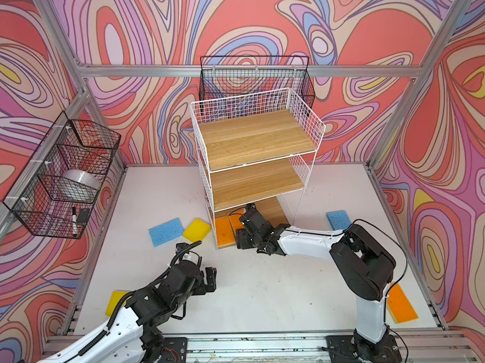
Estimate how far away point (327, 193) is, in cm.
113.5
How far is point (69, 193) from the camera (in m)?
0.74
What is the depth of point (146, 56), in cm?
90.7
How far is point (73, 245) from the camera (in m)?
0.90
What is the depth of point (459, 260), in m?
0.79
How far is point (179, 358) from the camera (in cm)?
72.6
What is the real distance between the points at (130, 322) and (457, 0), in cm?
122.6
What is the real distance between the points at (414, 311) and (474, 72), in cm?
72.4
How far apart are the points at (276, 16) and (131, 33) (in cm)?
46.9
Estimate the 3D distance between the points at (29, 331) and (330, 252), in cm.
79.6
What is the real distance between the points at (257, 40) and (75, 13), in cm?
57.0
